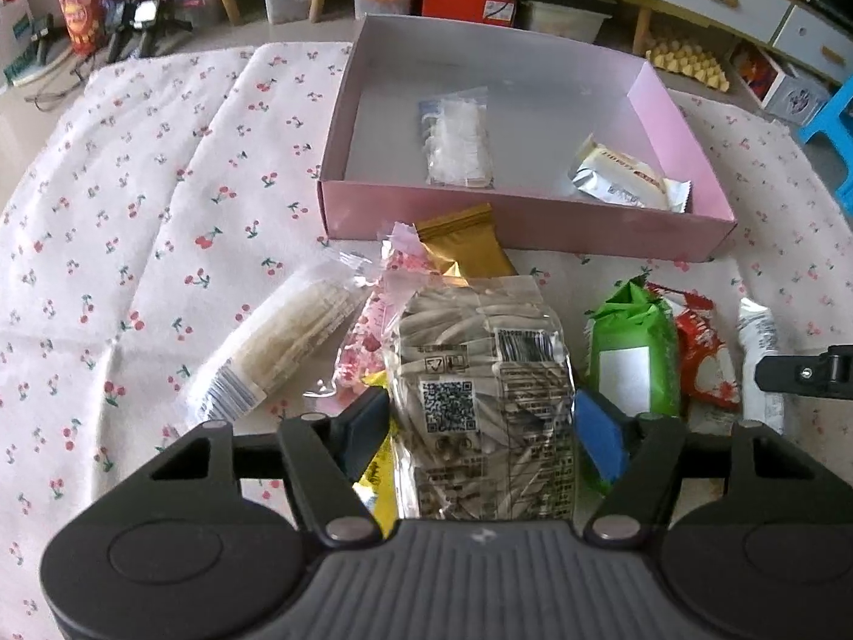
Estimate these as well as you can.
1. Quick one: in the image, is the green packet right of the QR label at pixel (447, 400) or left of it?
Right
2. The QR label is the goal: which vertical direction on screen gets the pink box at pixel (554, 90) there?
Down
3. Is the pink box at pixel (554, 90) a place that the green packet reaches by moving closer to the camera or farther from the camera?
Farther
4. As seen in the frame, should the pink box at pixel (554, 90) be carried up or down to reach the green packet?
Down
